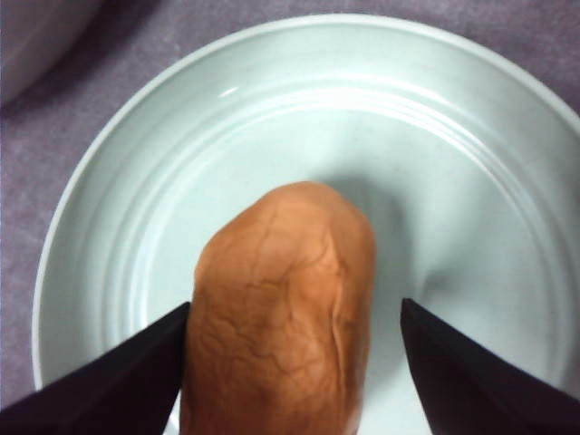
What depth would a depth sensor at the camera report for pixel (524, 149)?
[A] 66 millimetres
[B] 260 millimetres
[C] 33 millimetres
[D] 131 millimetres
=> D
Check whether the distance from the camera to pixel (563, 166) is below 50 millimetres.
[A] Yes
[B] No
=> B
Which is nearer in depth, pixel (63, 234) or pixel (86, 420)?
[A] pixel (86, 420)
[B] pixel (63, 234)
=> A
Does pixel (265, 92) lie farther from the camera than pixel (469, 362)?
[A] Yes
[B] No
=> A
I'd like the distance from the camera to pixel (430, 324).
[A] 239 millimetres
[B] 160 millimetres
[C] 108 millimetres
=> C
